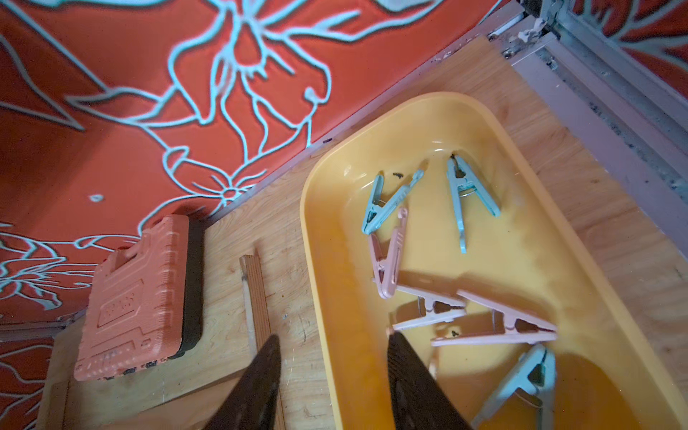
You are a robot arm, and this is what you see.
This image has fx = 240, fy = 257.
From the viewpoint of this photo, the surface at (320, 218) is 0.234 metres away.
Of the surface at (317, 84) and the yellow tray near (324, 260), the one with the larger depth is the surface at (317, 84).
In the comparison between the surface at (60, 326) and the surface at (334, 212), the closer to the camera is the surface at (334, 212).
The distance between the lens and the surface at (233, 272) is 0.348 metres.
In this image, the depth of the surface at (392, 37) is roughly 0.260 metres.
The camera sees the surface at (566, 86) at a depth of 0.209 metres.
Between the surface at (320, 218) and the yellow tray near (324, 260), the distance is 0.041 metres.
